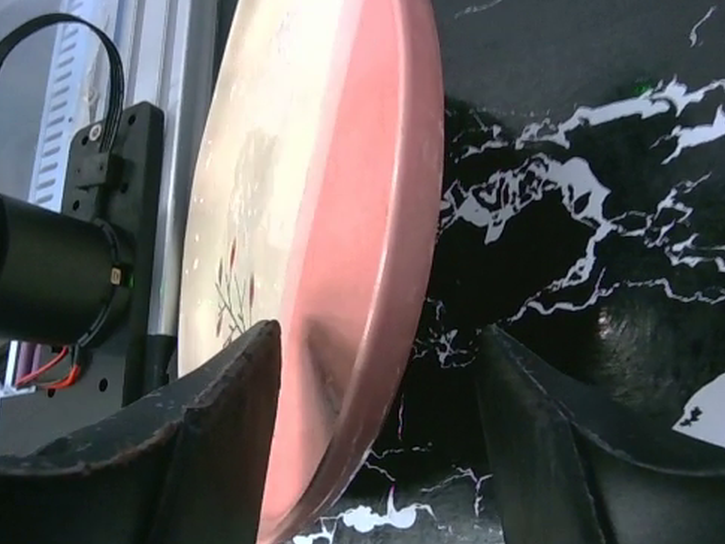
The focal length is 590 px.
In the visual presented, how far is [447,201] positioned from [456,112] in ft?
0.117

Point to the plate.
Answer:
[331, 165]

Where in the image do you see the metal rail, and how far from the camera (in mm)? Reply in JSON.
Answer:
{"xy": [166, 0], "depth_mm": 344}

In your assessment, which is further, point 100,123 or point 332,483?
point 100,123

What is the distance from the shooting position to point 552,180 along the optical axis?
0.643ft

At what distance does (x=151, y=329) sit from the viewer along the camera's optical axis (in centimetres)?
28.1

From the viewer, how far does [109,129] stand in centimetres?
31.3

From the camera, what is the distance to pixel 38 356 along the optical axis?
1.031ft

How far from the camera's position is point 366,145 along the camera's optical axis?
0.452 ft

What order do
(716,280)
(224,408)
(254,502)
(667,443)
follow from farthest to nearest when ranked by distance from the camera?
(716,280) > (254,502) > (224,408) > (667,443)

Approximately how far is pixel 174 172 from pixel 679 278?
0.238 m

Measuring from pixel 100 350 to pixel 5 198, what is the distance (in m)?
0.081

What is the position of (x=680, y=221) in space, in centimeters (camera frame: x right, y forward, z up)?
(9.6, 17.2, 1.5)

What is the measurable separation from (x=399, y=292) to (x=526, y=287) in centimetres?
9.2

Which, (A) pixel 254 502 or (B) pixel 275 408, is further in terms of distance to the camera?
(B) pixel 275 408

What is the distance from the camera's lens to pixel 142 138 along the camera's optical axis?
305mm

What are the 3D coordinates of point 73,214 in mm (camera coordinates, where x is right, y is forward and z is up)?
(-157, 320, 31)

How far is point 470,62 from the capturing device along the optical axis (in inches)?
8.83

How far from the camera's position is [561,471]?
7.5cm
